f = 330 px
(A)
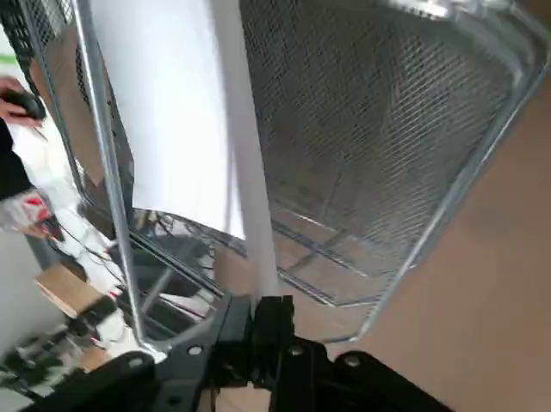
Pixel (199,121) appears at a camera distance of 265mm.
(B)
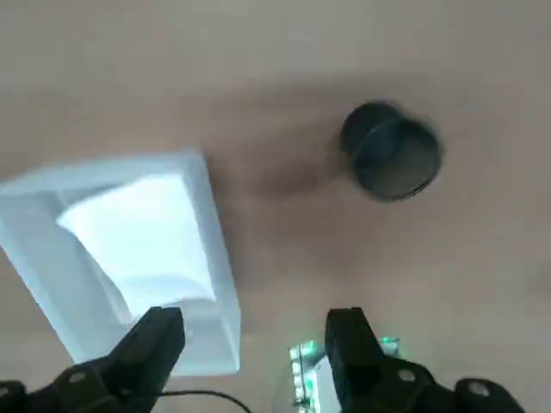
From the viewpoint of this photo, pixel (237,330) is 508mm away.
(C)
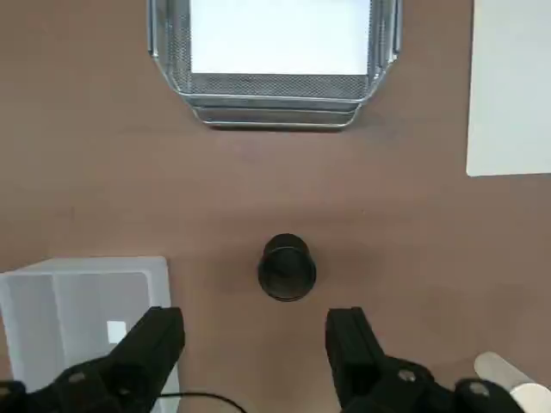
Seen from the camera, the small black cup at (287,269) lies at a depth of 502mm.
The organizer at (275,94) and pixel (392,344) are 503mm apart.
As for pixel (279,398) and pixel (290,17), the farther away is pixel (279,398).
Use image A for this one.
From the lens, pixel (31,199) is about 689mm away.
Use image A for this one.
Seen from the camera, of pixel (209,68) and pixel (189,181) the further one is pixel (189,181).
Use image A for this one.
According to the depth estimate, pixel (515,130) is 290mm from the camera.
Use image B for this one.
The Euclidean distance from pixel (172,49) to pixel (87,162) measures 187mm.
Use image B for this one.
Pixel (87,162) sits 432mm from the camera.
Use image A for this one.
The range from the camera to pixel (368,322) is 270mm.
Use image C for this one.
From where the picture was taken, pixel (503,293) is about 607mm away.
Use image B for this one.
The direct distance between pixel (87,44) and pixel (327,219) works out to 363mm.
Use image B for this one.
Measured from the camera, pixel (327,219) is 474mm away.
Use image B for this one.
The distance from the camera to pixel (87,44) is 370mm.
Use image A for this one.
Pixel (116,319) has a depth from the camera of 1223mm.
